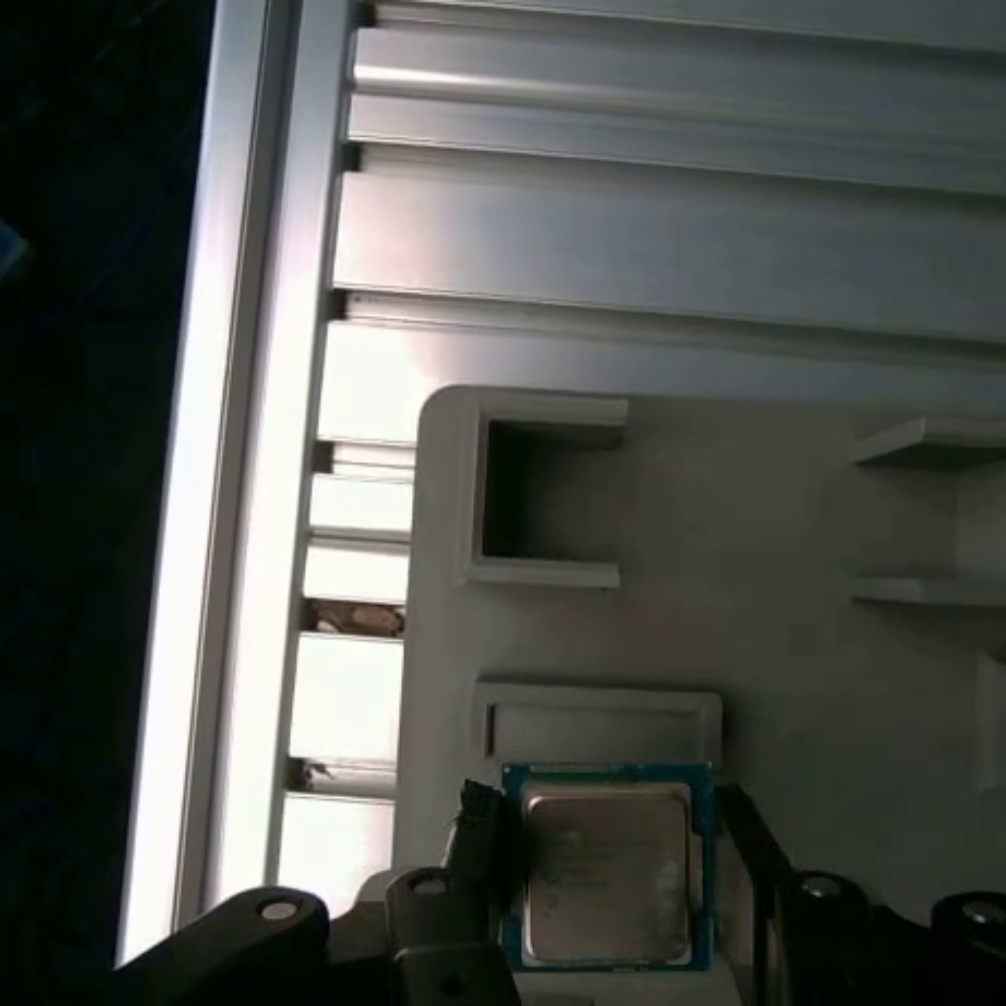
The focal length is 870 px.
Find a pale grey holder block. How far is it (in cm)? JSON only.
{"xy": [1002, 476], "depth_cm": 19.3}
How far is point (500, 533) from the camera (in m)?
0.205
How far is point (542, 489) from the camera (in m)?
0.213
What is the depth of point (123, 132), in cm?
108.0
